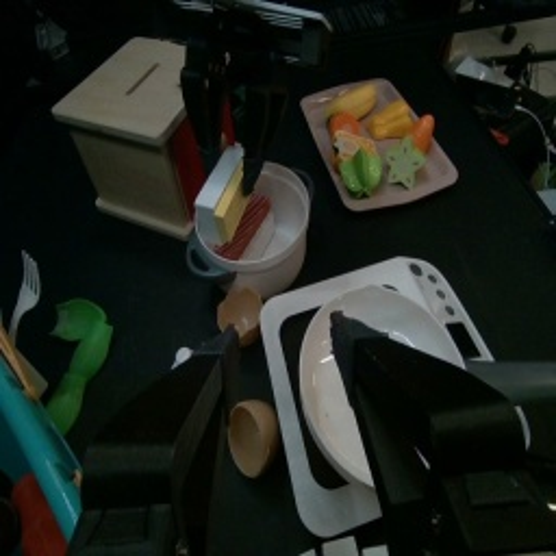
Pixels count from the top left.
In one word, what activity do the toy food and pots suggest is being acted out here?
Cooking
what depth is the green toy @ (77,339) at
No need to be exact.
34 cm.
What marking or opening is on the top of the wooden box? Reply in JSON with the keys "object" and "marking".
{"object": "wooden box", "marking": "a narrow straight slot"}
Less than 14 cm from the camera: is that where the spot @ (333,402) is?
No.
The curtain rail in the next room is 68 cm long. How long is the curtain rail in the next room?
The curtain rail in the next room is 68 cm long.
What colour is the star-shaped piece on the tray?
The star-shaped piece is green.
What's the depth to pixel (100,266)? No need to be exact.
40 cm.
